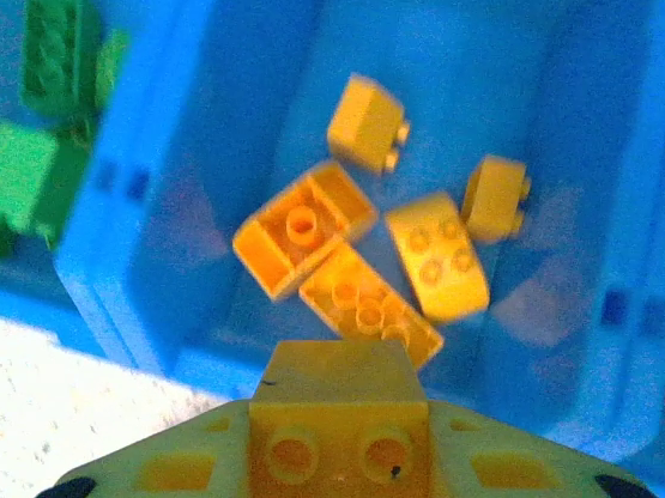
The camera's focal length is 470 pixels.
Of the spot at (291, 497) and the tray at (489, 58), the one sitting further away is the tray at (489, 58).
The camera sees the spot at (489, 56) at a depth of 25.1cm.
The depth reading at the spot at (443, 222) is 21.7cm.
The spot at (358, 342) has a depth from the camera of 11.0cm.
